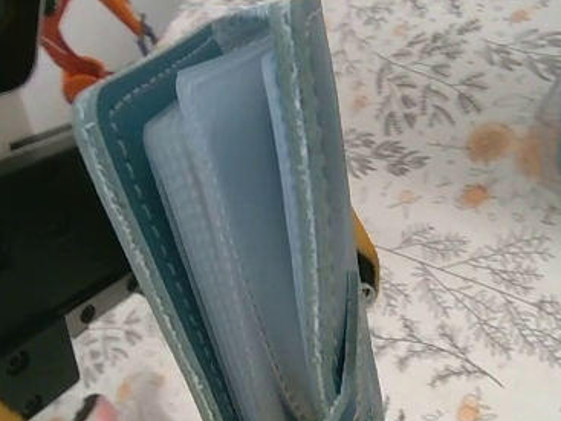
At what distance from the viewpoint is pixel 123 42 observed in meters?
0.77

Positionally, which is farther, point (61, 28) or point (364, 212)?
point (61, 28)

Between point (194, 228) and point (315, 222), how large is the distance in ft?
0.06

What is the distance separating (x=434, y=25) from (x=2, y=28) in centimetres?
37.2

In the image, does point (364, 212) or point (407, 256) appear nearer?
point (407, 256)

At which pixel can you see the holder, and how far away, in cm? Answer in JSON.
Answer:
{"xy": [236, 228], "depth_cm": 8.2}

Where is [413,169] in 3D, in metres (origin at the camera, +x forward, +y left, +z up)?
(0.410, -0.092, 0.028)

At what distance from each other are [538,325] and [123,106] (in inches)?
11.43

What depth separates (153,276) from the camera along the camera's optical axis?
89mm

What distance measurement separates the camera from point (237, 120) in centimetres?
7.8

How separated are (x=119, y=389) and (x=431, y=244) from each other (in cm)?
29.1

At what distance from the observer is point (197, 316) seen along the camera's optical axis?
0.09 m

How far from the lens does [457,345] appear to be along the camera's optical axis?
0.34 m

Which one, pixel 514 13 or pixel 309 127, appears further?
pixel 514 13

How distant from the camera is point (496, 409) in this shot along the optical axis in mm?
309

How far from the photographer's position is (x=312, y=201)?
0.08 m

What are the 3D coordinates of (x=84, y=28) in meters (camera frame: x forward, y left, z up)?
(0.737, 0.226, 0.211)

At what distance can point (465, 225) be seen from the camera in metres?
0.37
